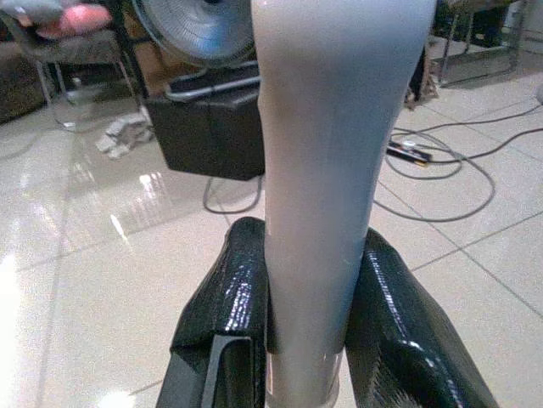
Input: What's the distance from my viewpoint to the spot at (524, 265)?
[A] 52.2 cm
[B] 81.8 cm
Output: [B] 81.8 cm
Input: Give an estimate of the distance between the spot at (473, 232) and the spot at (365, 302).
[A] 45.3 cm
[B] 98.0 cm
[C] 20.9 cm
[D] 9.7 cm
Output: [B] 98.0 cm
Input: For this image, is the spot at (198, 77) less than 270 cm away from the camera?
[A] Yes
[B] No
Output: [A] Yes
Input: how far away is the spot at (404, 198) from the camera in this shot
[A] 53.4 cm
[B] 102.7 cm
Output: [B] 102.7 cm
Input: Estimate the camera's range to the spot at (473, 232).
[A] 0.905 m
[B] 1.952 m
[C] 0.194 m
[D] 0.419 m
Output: [A] 0.905 m
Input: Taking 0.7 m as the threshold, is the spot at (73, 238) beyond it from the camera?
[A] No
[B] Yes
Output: [B] Yes
